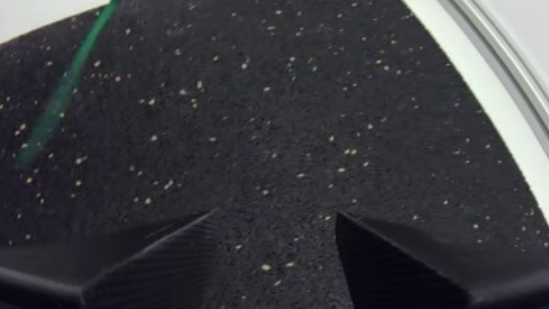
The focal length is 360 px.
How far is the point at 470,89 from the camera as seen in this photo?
0.379 meters

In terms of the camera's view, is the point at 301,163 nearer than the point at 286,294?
No

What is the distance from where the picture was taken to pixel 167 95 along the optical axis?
33.3 centimetres

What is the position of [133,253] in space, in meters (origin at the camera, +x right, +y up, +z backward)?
(-0.028, -0.020, -0.066)

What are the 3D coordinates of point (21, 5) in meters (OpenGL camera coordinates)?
(-0.368, 0.205, -0.381)

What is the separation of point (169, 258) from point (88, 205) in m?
0.243

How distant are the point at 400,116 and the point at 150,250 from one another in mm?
326

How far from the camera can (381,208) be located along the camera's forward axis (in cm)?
30.8

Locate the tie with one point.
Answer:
[80,58]

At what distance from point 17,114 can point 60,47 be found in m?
0.094

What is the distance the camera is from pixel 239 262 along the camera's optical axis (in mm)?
277

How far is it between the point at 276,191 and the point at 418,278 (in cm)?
24.0

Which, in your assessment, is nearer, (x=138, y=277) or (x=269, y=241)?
(x=138, y=277)

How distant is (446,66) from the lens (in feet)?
1.281

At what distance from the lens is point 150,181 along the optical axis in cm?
29.6

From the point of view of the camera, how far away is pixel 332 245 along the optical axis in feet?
0.950

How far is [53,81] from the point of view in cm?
32.6

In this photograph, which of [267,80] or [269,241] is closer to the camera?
[269,241]
